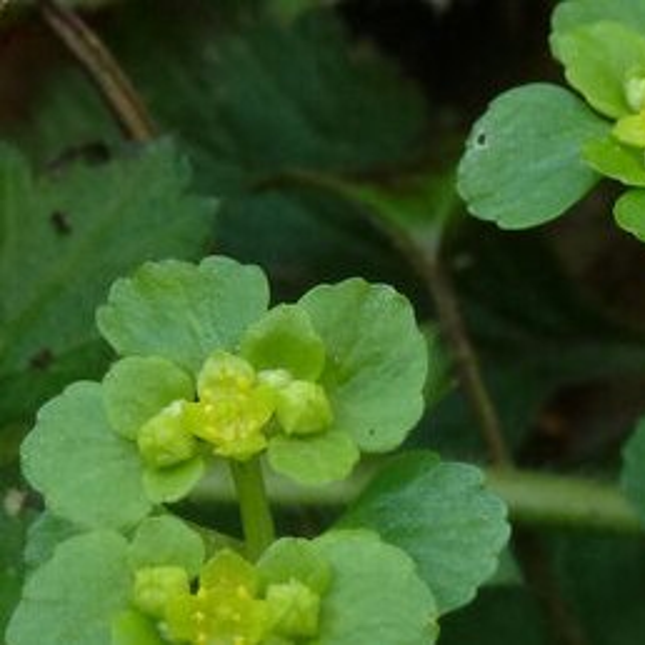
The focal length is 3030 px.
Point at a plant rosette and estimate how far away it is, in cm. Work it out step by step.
Position in the image: (223, 388)
Edges: (23, 443), (418, 333)
Size in pixels = √((418 - 23)² + (443 - 333)²) = 410 px
True size ≈ 2.3 cm
Depth = focal length · true size / size in pixels = 3030 · 2.3 / 410 = 17.0 cm
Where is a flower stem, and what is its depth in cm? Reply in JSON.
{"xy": [253, 506], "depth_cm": 16.9}
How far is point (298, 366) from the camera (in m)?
0.169
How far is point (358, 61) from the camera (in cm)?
25.0
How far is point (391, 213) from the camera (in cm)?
21.9
